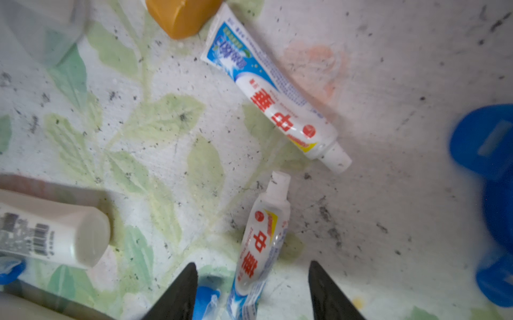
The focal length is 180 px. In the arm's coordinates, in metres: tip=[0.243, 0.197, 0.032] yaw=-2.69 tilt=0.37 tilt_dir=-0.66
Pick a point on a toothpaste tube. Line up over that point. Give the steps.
Toothpaste tube: pixel (264, 235)
Where the gripper would land: (255, 259)
Offset right in the image ≈ 0.005 m
Offset up in the image ≈ 0.012 m
Image right, in the arm's axes = (cos(yaw), sin(yaw)) = (cos(-2.69), sin(-2.69)) = (-0.900, -0.436)
Image up, in the arm's axes = (-sin(yaw), cos(yaw)) = (0.436, -0.900)
Move = offset right × image right + offset up × image up = 0.005 × (-0.900, -0.436) + 0.012 × (0.436, -0.900) = (0.001, -0.013) m
Goal = tip + move = (0.243, 0.197) + (0.001, -0.013) = (0.244, 0.184) m
Length of the move = √(0.001² + (-0.013)²) = 0.013 m
Lined up already (within 0.02 m)? 0.013 < 0.02, so yes
